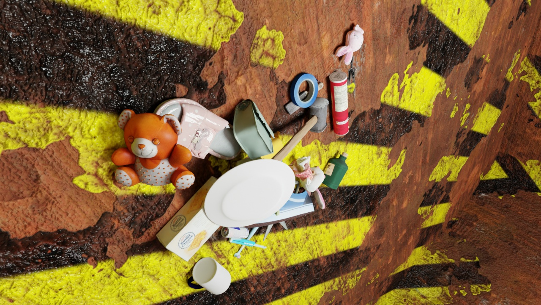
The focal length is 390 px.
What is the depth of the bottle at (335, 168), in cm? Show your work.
Endpoints: (345, 152), (327, 186)
True span: about 13.5 cm
Span in pixels = sqrt((345 - 327)^2 + (186 - 152)^2) = 38 px
Distance = focal length * true span / span in pixels = 390 * 13.5 / 38 = 138.6 cm
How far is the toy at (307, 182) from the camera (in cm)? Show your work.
Endpoints: (289, 165), (325, 206)
True span: about 17.3 cm
Span in pixels = sqrt((325 - 289)^2 + (206 - 165)^2) = 55 px
Distance = focal length * true span / span in pixels = 390 * 17.3 / 55 = 122.7 cm
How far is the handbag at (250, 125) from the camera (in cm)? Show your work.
Endpoints: (239, 102), (270, 153)
True span: about 14.8 cm
Span in pixels = sqrt((270 - 239)^2 + (153 - 102)^2) = 60 px
Distance = focal length * true span / span in pixels = 390 * 14.8 / 60 = 96.2 cm
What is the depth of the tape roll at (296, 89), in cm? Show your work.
Endpoints: (303, 73), (303, 107)
True span: about 9.6 cm
Span in pixels = 107 - 73 = 34 px
Distance = focal length * true span / span in pixels = 390 * 9.6 / 34 = 110.1 cm
